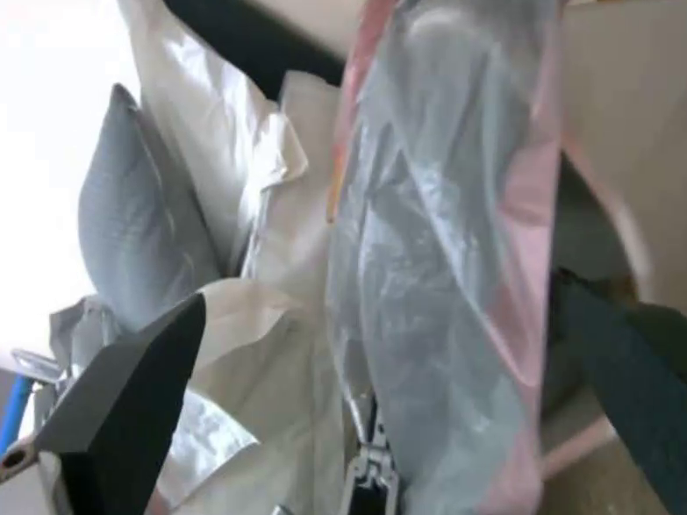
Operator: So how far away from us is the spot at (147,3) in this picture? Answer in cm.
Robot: Maybe 72cm.
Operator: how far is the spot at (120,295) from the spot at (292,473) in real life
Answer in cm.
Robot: It's about 40cm.
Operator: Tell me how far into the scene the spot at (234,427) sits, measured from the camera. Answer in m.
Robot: 0.44m or so.
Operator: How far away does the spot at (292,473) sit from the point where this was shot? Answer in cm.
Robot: The camera is 51cm from the spot at (292,473).
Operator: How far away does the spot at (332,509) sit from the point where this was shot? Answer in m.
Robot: Estimated at 0.52m.
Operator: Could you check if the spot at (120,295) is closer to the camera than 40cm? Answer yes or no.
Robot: No
